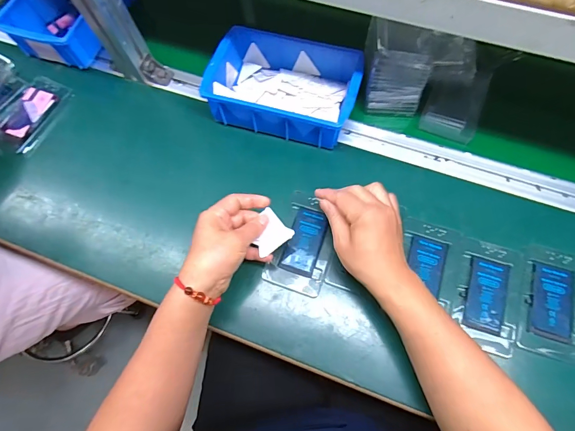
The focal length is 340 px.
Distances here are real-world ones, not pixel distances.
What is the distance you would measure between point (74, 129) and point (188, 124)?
17.7 cm

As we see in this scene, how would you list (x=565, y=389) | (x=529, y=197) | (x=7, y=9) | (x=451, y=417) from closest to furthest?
(x=451, y=417), (x=565, y=389), (x=529, y=197), (x=7, y=9)

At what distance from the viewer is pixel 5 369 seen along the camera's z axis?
107.5 cm

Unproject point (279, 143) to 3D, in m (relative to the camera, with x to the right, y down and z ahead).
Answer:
(-0.012, -0.104, 0.492)

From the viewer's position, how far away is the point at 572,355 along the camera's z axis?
38.7 centimetres

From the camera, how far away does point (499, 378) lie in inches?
12.92

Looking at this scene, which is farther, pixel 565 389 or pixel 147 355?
pixel 565 389

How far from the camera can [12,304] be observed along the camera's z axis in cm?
58.7

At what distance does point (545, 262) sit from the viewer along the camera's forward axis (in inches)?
16.47

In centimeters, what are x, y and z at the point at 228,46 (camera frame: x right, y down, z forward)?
(-8.4, -24.3, 49.1)

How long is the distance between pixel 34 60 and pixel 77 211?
308 millimetres

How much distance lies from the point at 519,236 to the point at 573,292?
83mm

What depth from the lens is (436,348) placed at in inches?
12.88

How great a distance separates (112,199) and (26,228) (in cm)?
11.6

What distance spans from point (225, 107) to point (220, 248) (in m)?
0.224

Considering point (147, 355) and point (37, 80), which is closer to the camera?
point (147, 355)

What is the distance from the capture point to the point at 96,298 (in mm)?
671

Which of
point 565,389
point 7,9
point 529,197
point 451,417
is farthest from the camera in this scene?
point 7,9

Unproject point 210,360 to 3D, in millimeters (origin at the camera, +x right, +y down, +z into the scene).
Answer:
(-133, 248, 585)

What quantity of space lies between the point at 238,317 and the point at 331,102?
324 millimetres

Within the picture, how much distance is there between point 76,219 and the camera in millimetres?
469

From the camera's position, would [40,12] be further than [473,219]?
Yes

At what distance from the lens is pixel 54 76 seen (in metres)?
0.563
